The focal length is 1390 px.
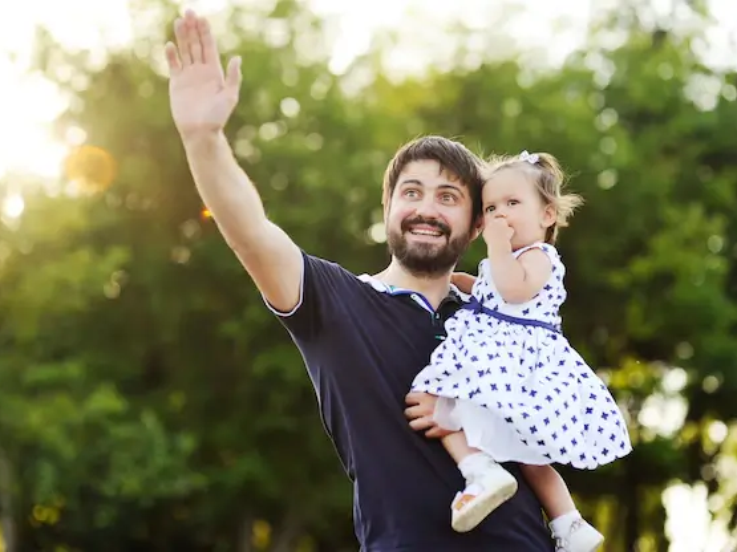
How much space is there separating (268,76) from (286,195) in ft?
6.74

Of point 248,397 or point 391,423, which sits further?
point 248,397

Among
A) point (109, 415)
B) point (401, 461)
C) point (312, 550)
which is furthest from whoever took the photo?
point (312, 550)

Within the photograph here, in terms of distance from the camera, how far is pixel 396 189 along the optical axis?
379 centimetres

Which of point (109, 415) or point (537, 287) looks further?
point (109, 415)

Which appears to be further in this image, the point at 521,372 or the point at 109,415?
the point at 109,415

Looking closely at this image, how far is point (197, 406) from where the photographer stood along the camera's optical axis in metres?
22.4

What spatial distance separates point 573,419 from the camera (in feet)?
11.9

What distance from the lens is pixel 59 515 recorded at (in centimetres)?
2245

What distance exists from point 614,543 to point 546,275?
25.3 meters

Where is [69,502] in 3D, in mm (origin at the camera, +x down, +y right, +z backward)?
(3339, -4407, -20541)

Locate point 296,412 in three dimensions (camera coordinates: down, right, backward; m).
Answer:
(2.15, -1.13, -22.01)

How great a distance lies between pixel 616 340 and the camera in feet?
78.6

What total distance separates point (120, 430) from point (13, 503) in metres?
2.42

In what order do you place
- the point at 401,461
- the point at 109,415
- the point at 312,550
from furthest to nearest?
the point at 312,550 > the point at 109,415 > the point at 401,461

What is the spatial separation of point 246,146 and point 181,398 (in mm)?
4199

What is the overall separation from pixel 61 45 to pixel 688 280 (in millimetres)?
10907

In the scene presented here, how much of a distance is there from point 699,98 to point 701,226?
4186 mm

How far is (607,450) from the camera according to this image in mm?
3725

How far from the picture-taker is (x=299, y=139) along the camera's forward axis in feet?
71.7

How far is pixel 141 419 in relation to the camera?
21.0m

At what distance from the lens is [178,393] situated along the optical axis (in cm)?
2247

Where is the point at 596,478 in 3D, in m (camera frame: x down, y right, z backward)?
(3.46, 3.90, -23.70)
